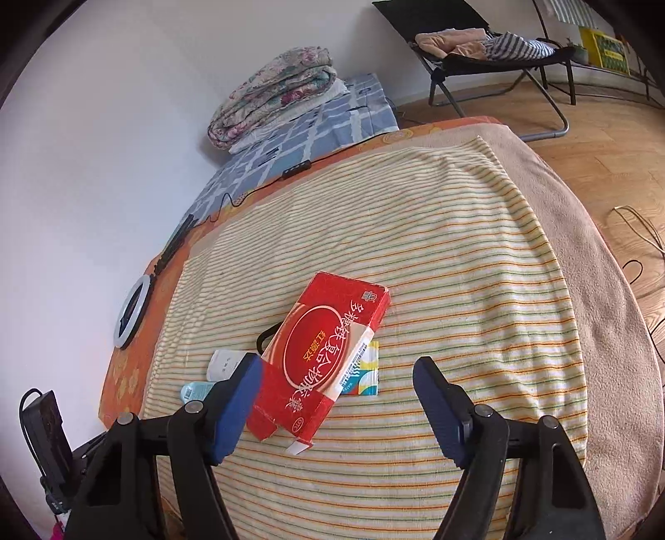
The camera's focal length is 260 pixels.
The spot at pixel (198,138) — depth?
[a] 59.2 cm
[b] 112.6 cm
b
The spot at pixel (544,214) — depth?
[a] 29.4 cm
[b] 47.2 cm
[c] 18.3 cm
c
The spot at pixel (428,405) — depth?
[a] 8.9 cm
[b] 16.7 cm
a
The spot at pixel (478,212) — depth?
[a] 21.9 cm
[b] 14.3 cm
a
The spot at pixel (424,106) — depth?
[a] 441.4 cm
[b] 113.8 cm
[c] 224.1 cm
b
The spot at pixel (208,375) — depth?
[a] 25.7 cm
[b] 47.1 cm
a
